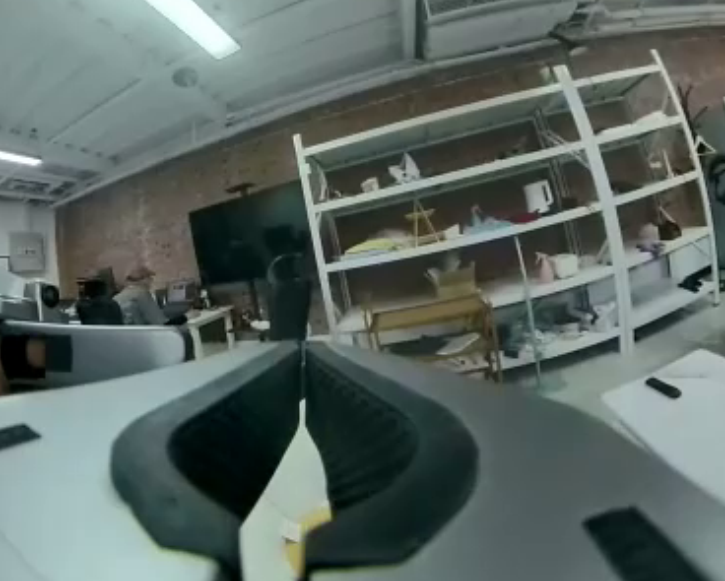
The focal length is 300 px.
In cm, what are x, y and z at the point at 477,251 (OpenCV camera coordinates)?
(93.6, -28.6, 240.2)

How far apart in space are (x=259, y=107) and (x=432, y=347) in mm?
2538

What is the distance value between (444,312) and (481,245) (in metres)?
0.978

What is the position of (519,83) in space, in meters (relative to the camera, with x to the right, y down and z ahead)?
(1.468, -1.682, 2.104)

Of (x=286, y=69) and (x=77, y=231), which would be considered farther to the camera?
(x=77, y=231)

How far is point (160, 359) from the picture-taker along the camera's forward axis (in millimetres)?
138

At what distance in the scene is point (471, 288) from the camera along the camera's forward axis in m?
1.851

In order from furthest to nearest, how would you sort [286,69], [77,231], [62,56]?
[77,231], [286,69], [62,56]

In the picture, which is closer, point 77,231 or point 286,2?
point 286,2

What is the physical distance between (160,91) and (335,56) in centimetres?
169.1

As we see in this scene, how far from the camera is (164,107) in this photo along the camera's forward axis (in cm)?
213.3

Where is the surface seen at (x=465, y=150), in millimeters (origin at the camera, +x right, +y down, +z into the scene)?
(896, -1101, 2263)

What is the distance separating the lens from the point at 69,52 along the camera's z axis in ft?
3.337

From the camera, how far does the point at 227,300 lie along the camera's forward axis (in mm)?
2778

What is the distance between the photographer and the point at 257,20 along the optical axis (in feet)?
4.547

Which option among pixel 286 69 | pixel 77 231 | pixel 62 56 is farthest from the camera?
pixel 77 231

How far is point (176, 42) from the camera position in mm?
1382

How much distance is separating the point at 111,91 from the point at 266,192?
1752mm

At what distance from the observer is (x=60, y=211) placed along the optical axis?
10.446 feet

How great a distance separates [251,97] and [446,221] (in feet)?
7.404

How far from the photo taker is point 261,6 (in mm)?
1300

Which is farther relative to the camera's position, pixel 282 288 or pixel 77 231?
pixel 77 231

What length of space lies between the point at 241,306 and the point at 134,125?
2.304 meters
